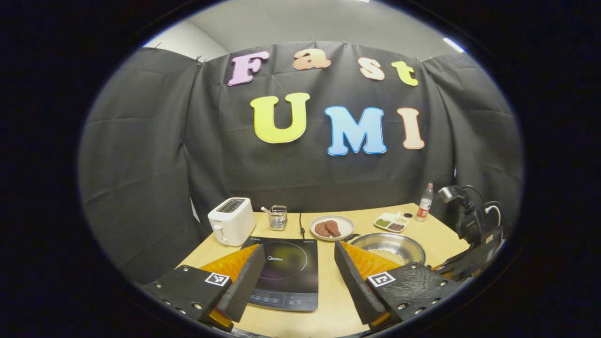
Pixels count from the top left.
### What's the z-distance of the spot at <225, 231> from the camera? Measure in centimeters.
The spot at <225, 231> sits about 50.7 cm away.

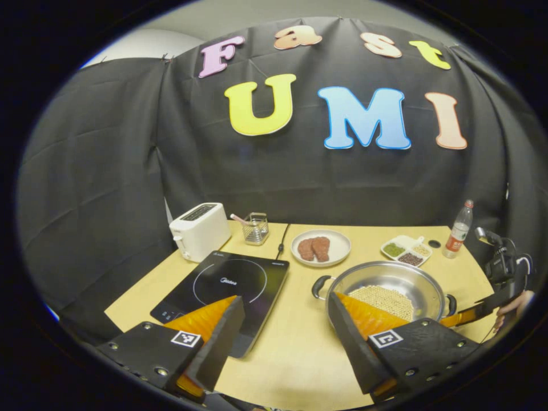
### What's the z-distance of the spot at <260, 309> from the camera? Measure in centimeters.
The spot at <260, 309> sits about 35.5 cm away.

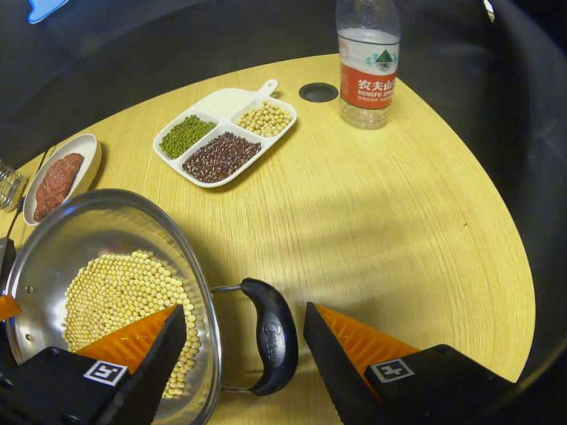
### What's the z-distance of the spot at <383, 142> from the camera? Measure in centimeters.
The spot at <383, 142> sits about 25.3 cm away.

